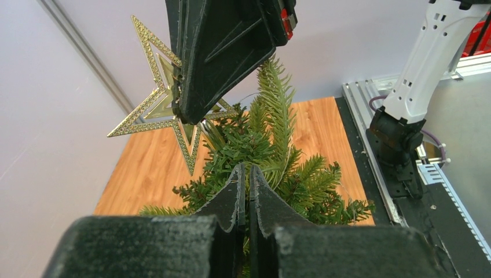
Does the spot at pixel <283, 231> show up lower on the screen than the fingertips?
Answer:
yep
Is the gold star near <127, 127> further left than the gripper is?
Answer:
yep
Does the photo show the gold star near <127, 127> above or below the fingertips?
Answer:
above
